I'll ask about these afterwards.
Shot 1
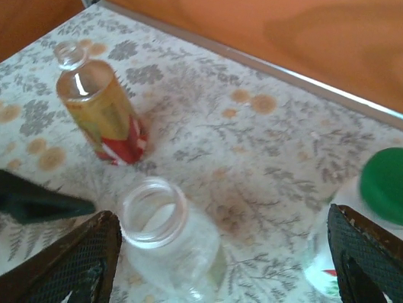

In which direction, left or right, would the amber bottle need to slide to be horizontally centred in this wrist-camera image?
right

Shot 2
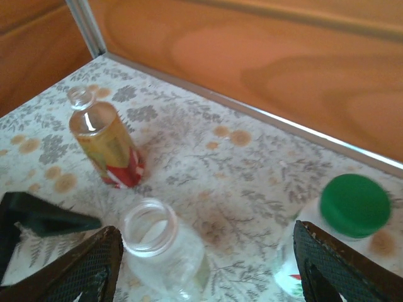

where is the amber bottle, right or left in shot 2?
left

